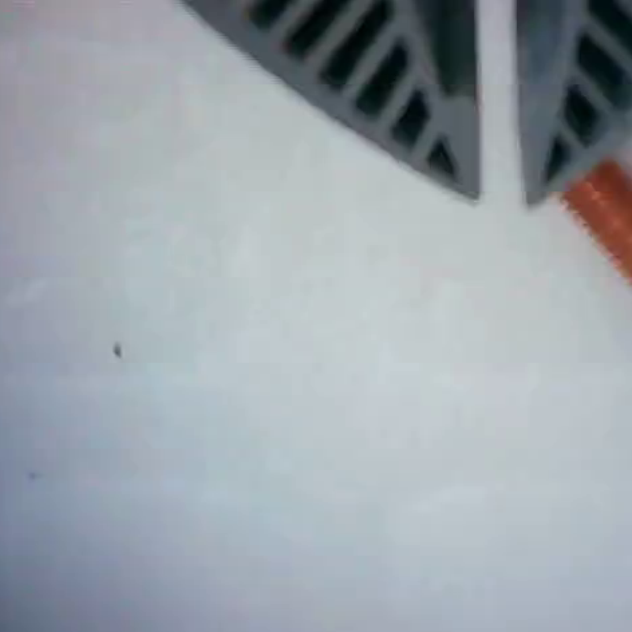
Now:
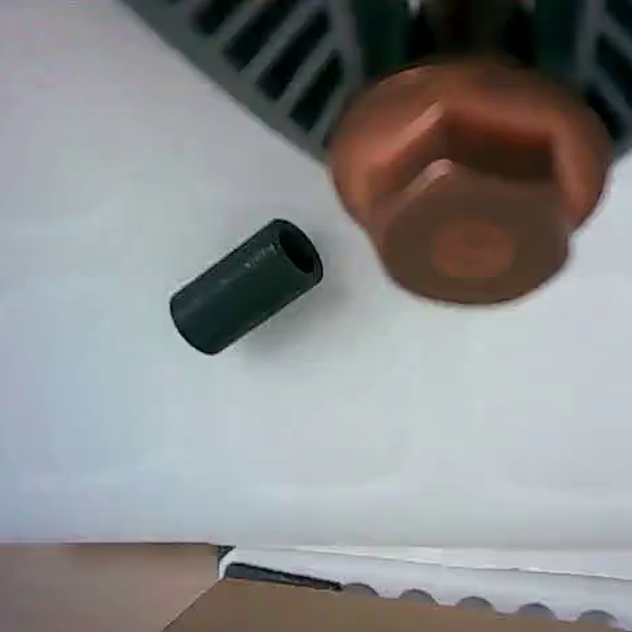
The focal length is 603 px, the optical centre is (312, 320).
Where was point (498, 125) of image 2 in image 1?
moved
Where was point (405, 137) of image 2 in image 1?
moved
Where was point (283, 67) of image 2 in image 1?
on the gripper
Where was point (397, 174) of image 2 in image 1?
moved
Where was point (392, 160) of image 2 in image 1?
moved
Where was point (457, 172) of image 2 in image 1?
moved
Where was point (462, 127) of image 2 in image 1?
moved
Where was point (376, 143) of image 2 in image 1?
moved
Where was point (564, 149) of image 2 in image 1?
moved
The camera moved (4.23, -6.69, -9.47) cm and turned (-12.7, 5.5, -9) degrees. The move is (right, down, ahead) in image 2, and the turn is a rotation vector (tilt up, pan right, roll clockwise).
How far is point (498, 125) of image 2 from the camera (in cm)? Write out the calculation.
Same point in image 1: it moved, so can't triangulate
Depth: about 6.4 cm
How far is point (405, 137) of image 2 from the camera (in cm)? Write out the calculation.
Same point in image 1: it moved, so can't triangulate
Depth: about 6.6 cm
